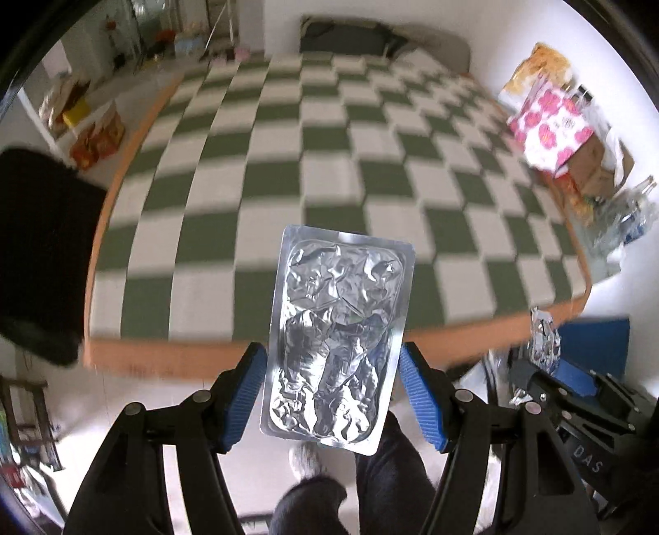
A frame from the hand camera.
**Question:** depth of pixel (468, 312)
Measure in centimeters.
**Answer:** 27.4 centimeters

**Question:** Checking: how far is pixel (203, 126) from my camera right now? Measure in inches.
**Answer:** 13.4 inches

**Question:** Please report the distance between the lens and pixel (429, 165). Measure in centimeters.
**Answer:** 34.8 centimeters

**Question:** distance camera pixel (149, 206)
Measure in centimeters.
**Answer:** 27.9 centimeters

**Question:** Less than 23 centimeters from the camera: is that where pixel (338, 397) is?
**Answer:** yes

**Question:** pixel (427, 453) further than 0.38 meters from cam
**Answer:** yes

